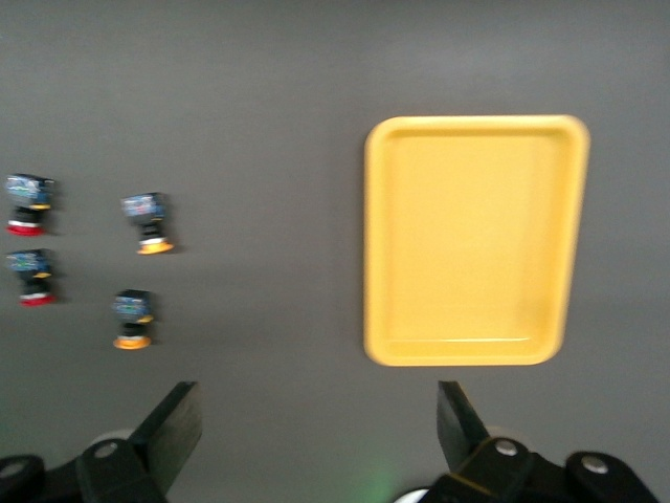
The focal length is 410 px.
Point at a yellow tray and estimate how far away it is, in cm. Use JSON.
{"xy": [473, 198], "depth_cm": 52.9}
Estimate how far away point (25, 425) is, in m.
0.644
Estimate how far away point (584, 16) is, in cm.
47.1
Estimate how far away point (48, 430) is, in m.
0.645
